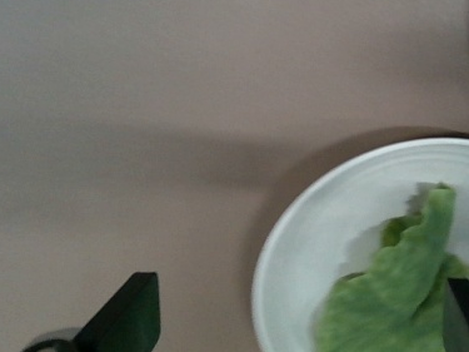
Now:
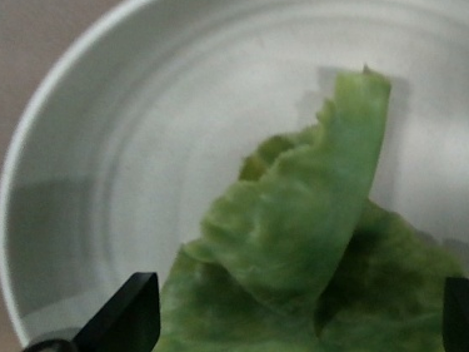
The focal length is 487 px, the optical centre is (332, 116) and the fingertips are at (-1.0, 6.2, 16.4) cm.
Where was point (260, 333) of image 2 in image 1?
[382, 326]
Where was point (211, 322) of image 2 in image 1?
[356, 322]
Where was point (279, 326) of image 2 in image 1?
[394, 320]
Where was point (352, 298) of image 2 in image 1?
[434, 302]
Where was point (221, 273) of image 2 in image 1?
[367, 293]
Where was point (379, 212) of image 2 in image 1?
[448, 255]
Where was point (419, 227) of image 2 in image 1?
[468, 259]
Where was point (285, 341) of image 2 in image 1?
[395, 329]
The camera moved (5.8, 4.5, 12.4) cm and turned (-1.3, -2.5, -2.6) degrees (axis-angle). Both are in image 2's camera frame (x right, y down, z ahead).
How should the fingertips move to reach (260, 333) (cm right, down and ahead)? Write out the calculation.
Match in image 1: (382, 326)
Lens distortion: small
With the camera's turn undone = (382, 326) rotated by (1.3, 2.5, 2.6) degrees = (394, 317)
Disparity in x = 394 - 260 = 134 px
Pixels from centre = 394 - 332 = 62 px
Depth = (focal length × move right - pixels from centre × move ahead) / disparity = (487 × 5.8 - 62 × 12.4) / 134 = (2824.6 - 768.8) / 134 = 2055.8 / 134 = 15.3 cm
Right of the camera = (x - centre x) × depth / focal length = (260 - 332) × 15.3 / 487 = -2.3 cm
Down from the camera = (y - centre y) × depth / focal length = (333 - 116) × 15.3 / 487 = 6.8 cm
Offset = (right, down, depth) - fingertips = (-2.3, 6.8, 15.3) - (-1.0, 6.2, 16.4) = (-1.3, 0.6, -1.1) cm
If I closed now, would that point be between the fingertips? yes
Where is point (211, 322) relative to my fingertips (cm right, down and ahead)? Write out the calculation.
Match in image 1: (356, 322)
Lens distortion: small
With the camera's turn undone = (356, 322) rotated by (1.3, 2.5, 2.6) degrees = (368, 311)
Disparity in x = 368 - 211 = 157 px
Pixels from centre = 368 - 332 = 36 px
Depth = (focal length × move right - pixels from centre × move ahead) / disparity = (487 × 5.8 - 36 × 12.4) / 157 = (2824.6 - 446.4) / 157 = 2378.2 / 157 = 15.1 cm
Right of the camera = (x - centre x) × depth / focal length = (211 - 332) × 15.1 / 487 = -3.8 cm
Down from the camera = (y - centre y) × depth / focal length = (322 - 116) × 15.1 / 487 = 6.4 cm
Offset = (right, down, depth) - fingertips = (-3.8, 6.4, 15.1) - (-1.0, 6.2, 16.4) = (-2.8, 0.2, -1.3) cm
If I closed now, would that point be between the fingertips? maybe
